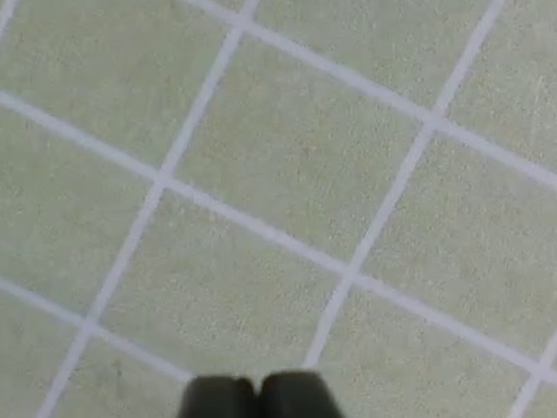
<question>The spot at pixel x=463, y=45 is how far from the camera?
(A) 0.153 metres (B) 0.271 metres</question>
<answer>(B) 0.271 metres</answer>
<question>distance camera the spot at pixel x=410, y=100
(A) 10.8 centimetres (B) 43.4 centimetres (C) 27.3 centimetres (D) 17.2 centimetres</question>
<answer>(C) 27.3 centimetres</answer>
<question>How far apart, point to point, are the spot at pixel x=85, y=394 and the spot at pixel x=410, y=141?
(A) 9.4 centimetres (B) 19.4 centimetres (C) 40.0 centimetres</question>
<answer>(A) 9.4 centimetres</answer>
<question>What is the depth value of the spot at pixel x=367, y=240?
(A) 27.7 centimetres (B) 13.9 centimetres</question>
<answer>(A) 27.7 centimetres</answer>
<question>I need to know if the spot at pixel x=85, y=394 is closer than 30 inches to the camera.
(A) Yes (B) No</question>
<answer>(A) Yes</answer>
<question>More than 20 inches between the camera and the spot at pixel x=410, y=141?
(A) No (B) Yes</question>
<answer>(A) No</answer>
